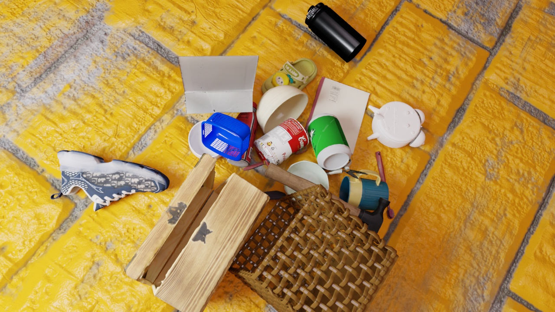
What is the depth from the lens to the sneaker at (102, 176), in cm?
95.7
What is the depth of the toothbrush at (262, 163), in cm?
106.6
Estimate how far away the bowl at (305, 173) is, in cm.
102.6
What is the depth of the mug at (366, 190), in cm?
101.8
